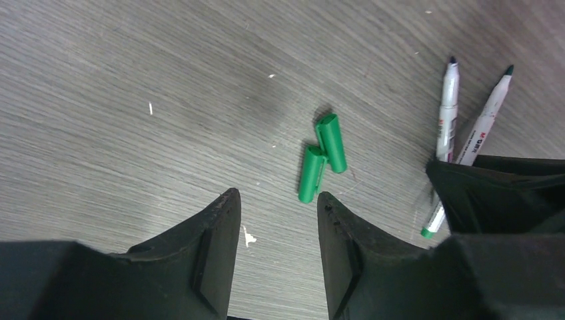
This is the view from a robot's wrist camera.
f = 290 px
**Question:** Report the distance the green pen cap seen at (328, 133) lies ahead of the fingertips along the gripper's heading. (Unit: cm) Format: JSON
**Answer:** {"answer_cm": 4.4}

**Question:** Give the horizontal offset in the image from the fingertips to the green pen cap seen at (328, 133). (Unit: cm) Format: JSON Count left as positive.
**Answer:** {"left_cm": -3.1}

